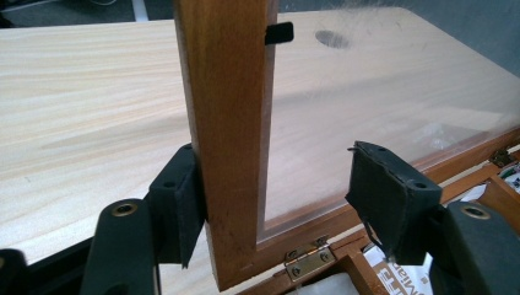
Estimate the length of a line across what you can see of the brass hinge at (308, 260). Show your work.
Real size ≈ 1.1 cm
Edge pixels: (302, 246), (313, 270)
Size in pixels = sqrt((313 - 302)^2 + (270 - 246)^2) = 26 px
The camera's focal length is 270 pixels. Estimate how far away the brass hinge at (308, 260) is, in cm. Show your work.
Distance = focal length * real size / size in pixels = 270 * 1.1 / 26 = 11.4 cm
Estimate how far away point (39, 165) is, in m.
0.184
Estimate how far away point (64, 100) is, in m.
0.225
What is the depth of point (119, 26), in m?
0.310
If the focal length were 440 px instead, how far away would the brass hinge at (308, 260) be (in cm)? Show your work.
Distance = focal length * real size / size in pixels = 440 * 1.1 / 26 = 18.6 cm
